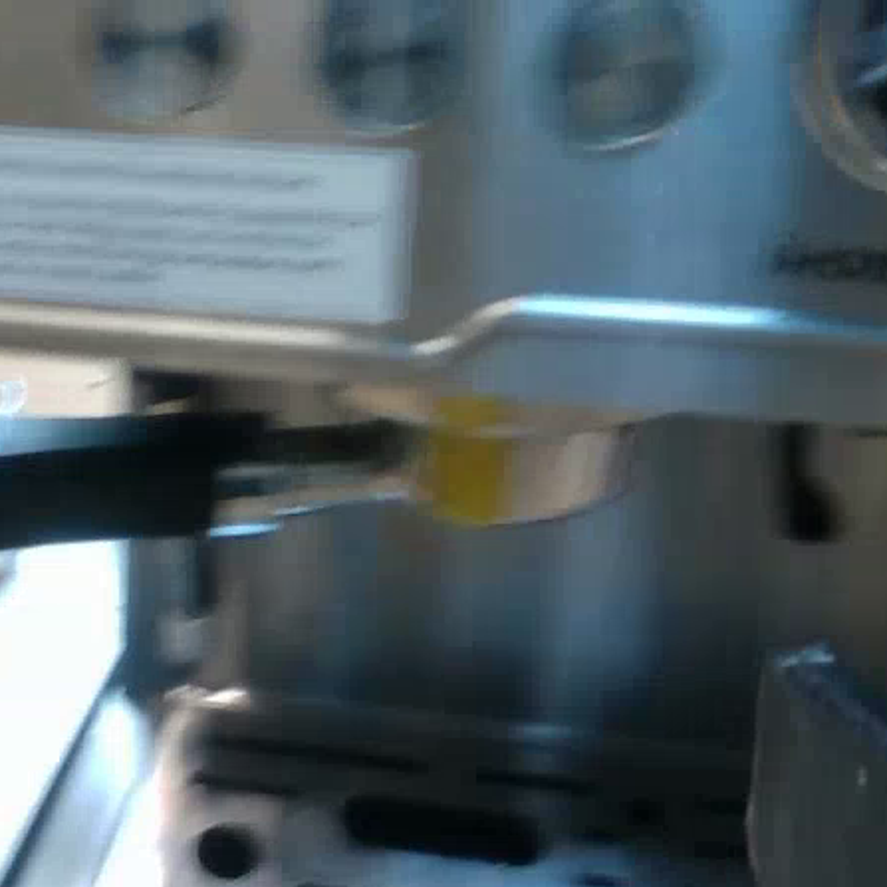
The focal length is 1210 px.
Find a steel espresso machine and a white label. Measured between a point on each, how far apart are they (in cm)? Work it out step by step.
Steel espresso machine: pixel (554, 649), depth ~ 34.6 cm
White label: pixel (151, 223), depth ~ 17.6 cm
Difference across the image ~ 12.2 cm
Depth difference = 34.6 - 17.6 = 17.0 cm
Straight-line distance = sqrt(difference across the image**2 + depth difference**2) = sqrt(12.2**2 + 17.0**2) = 20.9 cm
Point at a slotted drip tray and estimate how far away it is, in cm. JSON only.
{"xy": [294, 828], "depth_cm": 33.0}
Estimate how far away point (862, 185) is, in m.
0.159
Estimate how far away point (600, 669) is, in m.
0.347
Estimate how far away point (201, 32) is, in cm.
16.0
